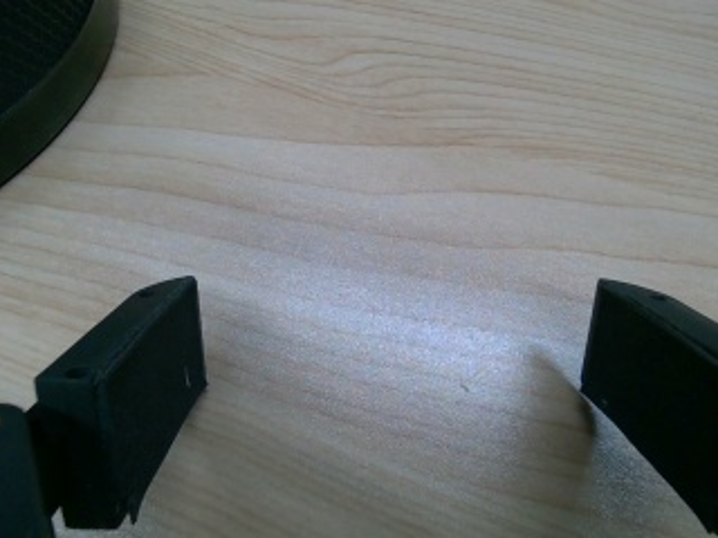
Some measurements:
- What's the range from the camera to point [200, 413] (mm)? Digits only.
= 98
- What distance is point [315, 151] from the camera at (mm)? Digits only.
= 131
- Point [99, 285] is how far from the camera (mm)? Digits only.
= 110
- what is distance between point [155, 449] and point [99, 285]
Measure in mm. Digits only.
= 55
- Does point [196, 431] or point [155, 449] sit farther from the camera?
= point [196, 431]
